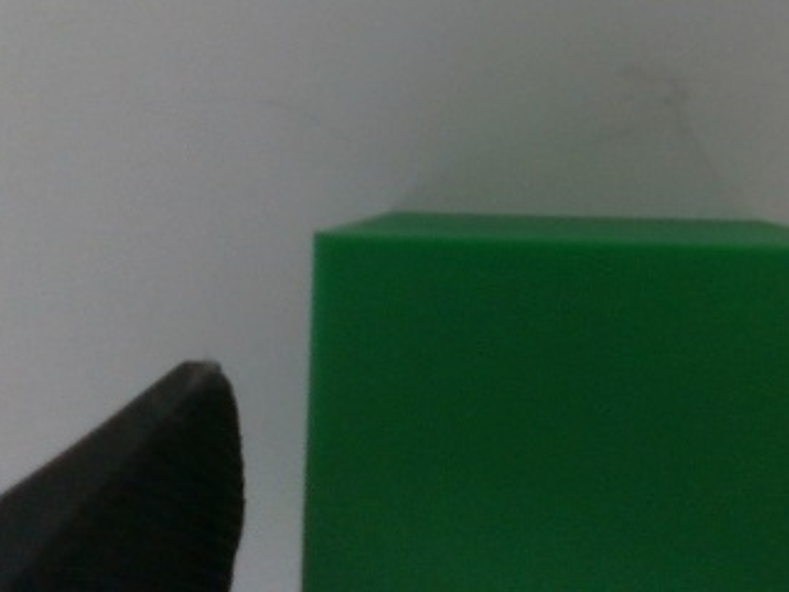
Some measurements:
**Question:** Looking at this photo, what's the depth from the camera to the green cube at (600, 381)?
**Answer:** I'd say 10.5 centimeters.

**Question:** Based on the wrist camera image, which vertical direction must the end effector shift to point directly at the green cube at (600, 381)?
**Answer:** Go up to aim at the green cube at (600, 381).

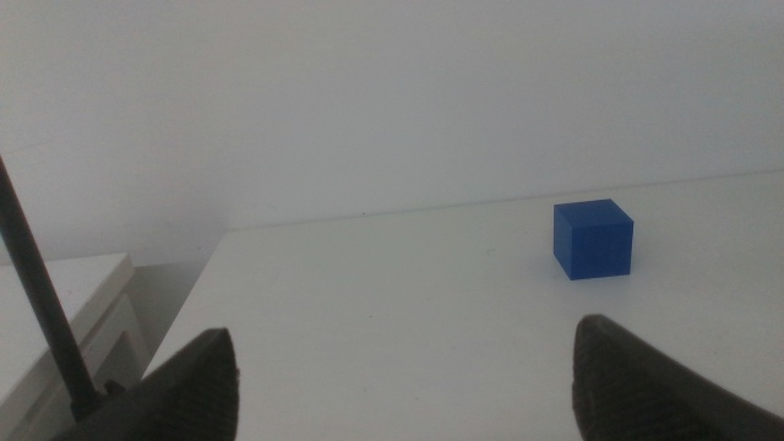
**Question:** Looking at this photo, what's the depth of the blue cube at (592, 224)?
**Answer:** I'd say 45.9 centimeters.

